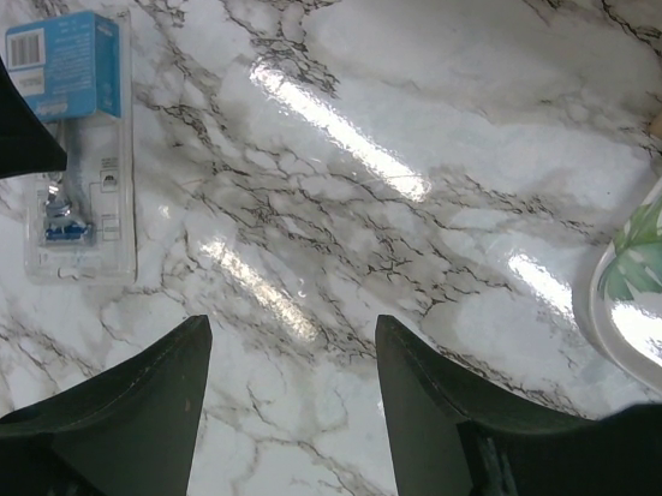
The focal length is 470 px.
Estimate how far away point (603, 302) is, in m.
0.24
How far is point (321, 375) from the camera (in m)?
0.30
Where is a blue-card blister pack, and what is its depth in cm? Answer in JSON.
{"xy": [69, 63], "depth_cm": 32.2}
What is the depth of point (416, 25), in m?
0.27
